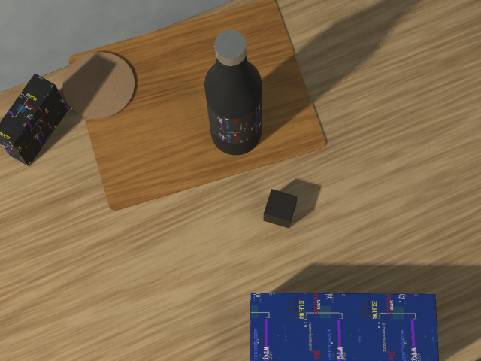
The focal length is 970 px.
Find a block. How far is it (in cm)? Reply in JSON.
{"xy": [279, 208], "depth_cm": 108.1}
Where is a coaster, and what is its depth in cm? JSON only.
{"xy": [98, 86], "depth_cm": 115.8}
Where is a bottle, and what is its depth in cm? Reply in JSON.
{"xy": [234, 96], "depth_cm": 98.4}
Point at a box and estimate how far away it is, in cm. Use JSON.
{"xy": [31, 119], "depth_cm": 107.4}
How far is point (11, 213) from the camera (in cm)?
111.7
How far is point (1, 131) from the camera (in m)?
1.067
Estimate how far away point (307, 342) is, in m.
0.993
